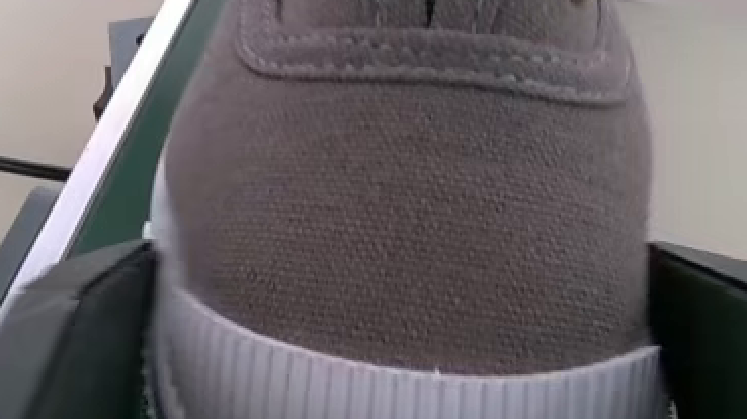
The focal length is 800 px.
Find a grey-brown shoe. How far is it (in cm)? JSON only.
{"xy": [411, 179], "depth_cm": 8.2}
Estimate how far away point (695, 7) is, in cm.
28.5
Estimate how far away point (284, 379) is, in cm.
7.9
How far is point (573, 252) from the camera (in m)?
0.083
